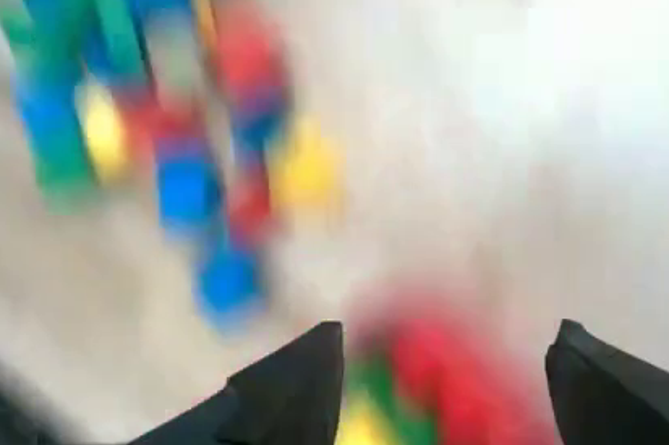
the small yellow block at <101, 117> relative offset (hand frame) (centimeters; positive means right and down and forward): [-18.1, -2.3, 20.7]
